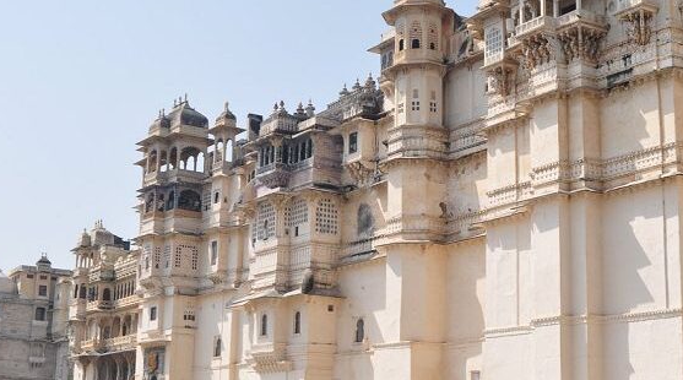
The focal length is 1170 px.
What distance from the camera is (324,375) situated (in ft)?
156

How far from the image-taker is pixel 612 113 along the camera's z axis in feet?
111

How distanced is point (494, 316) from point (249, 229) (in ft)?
64.9

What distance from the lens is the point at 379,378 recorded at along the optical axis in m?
42.8

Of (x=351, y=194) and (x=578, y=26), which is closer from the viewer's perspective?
(x=578, y=26)

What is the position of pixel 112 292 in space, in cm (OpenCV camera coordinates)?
(-1438, 642, 7323)

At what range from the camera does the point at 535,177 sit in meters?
35.0

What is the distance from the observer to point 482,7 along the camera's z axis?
39684 mm

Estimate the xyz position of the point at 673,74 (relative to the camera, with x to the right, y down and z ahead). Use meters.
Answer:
(9.03, -3.15, 31.88)

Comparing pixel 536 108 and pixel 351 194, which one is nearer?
pixel 536 108

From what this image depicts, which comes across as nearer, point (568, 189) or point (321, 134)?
point (568, 189)

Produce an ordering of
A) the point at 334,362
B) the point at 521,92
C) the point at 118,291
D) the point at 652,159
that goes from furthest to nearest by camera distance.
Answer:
the point at 118,291 → the point at 334,362 → the point at 521,92 → the point at 652,159

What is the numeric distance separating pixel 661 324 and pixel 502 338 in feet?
23.1

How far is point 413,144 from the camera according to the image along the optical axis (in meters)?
43.0

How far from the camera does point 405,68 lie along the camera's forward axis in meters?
43.6

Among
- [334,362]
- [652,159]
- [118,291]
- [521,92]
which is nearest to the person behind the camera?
[652,159]

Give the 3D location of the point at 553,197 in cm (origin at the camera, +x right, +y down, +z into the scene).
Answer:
(616, 23, 3406)

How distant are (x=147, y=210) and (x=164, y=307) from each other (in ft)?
17.7

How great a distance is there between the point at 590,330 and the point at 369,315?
14251 mm

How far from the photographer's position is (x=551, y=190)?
112ft

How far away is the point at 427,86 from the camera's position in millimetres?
43458

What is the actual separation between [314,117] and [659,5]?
19.7 meters

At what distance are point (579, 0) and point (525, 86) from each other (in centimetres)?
387
